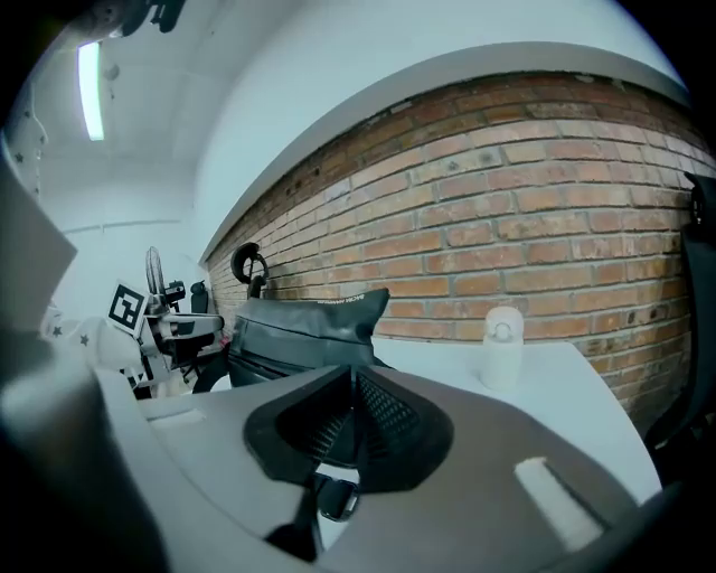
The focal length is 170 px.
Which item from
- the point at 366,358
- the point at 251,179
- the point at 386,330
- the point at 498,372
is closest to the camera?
the point at 366,358

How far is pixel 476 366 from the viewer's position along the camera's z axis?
11.56 inches

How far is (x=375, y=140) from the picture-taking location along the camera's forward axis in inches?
16.84

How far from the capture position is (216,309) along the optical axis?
1956 mm

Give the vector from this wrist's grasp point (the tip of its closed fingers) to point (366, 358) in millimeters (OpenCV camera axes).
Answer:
(15, 20, 50)

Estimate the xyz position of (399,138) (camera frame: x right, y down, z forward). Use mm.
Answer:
(118, -419, 388)

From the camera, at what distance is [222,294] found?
1606mm

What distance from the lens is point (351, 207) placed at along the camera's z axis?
20.40 inches

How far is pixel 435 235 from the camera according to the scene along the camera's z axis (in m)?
0.394

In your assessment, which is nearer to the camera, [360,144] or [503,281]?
[503,281]

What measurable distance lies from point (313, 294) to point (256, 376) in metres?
0.479

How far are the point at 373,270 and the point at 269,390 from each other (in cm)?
46.0

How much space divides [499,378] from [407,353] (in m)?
0.239

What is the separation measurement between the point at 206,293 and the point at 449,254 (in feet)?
8.601

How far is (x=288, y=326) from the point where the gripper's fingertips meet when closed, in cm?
15.5

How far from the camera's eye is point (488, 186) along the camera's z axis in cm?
30.2

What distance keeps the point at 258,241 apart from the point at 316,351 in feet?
3.143

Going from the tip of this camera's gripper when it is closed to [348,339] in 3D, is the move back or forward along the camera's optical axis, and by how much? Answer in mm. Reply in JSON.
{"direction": "forward", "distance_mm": 62}

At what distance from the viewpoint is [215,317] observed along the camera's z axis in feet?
0.754

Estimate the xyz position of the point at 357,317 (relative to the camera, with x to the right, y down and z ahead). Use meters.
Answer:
(-0.001, 0.037, 0.186)

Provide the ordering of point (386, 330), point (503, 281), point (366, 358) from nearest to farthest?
point (366, 358) < point (503, 281) < point (386, 330)

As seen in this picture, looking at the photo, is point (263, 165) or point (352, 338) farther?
point (263, 165)

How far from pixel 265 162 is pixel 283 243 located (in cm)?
36.1

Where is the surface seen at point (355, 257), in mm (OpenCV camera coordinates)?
(-11, -85, 540)

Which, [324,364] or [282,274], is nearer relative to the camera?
[324,364]

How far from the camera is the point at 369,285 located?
526mm

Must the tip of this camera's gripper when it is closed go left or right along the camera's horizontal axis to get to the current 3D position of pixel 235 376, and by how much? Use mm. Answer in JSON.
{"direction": "left", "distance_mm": 214}
